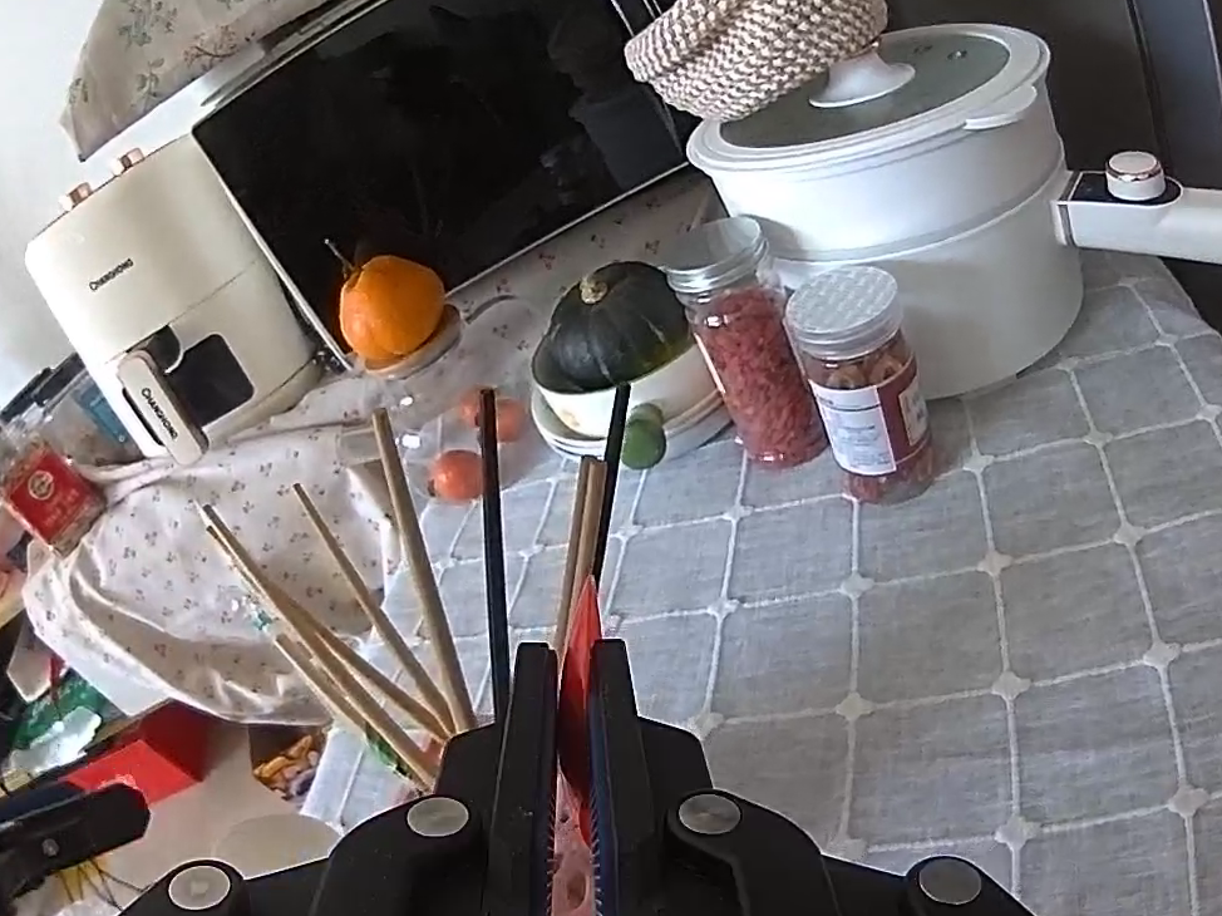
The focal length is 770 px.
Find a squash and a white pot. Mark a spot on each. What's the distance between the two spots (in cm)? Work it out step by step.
Squash: at (392, 301), depth ≈ 51.4 cm
White pot: at (921, 159), depth ≈ 32.6 cm
Gap in the image plane ≈ 29.5 cm
Depth gap = 51.4 − 32.6 = 18.8 cm
Total distance = √(gap in the image plane² + depth gap²) = √(29.5² + 18.8²) = 35.0 cm
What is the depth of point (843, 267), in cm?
37.2
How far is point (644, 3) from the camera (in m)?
0.53
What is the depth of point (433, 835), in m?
0.07
